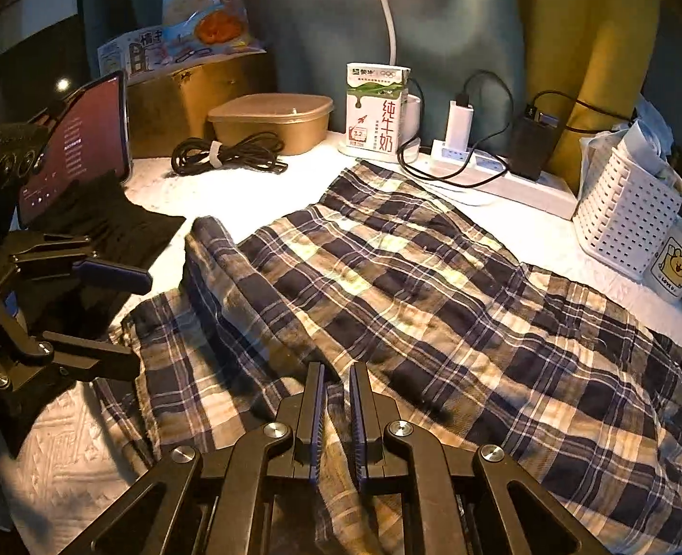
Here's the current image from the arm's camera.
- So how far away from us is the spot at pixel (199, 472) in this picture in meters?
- 0.058 meters
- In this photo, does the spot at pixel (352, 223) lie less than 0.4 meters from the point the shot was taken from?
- yes
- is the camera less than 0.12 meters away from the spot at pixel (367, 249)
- no
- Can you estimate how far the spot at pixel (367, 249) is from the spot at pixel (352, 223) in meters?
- 0.034 meters
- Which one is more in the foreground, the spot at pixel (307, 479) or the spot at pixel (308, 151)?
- the spot at pixel (307, 479)
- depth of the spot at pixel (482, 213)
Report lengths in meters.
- 0.261 meters
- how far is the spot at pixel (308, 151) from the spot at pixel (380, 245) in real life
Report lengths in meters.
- 0.220 meters
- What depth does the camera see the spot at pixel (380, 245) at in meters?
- 0.195 meters
